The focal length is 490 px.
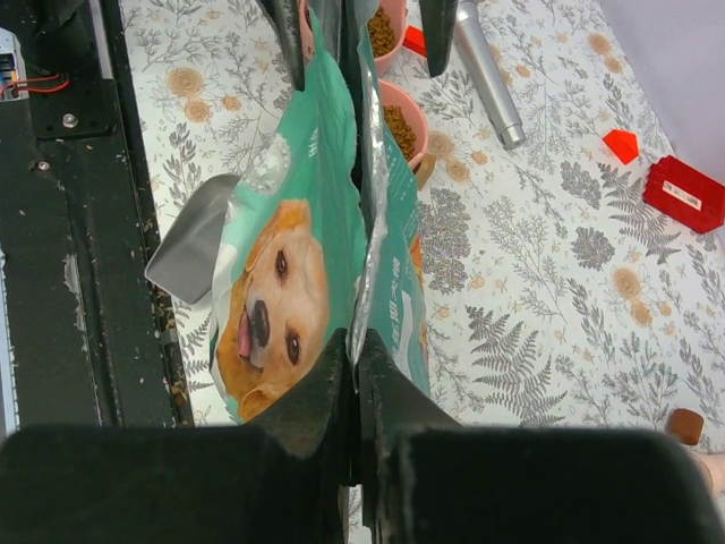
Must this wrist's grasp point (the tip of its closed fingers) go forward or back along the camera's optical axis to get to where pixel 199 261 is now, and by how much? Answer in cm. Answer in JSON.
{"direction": "forward", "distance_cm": 31.6}

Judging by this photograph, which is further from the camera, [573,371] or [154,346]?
[573,371]

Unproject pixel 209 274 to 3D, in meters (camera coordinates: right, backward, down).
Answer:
(-0.144, -0.459, 0.003)

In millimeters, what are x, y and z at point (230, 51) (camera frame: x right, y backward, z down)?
(-156, -579, -261)

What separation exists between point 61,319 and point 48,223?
0.313 ft

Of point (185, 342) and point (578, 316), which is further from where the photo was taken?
point (578, 316)

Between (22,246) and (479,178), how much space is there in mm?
494

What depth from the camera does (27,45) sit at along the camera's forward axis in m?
0.47

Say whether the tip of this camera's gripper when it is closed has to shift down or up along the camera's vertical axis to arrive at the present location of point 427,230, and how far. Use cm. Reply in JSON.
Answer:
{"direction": "up", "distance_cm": 6.7}

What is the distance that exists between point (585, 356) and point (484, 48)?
15.96 inches

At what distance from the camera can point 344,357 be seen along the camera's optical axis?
116mm

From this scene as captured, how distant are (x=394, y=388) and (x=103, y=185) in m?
0.49

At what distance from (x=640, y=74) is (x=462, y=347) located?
543 mm

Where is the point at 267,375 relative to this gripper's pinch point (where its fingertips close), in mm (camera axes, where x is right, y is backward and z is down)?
(-42, -75, 28)

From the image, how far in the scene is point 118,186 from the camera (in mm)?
491

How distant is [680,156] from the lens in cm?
71.0

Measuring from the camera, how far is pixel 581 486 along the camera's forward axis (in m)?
0.03

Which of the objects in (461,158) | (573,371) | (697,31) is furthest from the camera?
(697,31)

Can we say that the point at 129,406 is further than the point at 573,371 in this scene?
No

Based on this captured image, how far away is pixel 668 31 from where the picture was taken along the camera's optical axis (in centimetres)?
69.8

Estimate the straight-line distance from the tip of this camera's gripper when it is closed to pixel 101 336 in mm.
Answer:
376

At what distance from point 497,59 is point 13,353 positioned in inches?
26.26

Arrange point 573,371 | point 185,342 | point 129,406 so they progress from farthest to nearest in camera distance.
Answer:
point 573,371 → point 185,342 → point 129,406

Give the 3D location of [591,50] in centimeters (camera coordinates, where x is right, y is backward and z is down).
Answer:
(34.6, -73.9, -33.4)

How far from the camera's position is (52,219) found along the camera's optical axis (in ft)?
1.51

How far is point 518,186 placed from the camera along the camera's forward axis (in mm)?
616

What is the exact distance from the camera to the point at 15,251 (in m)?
0.44
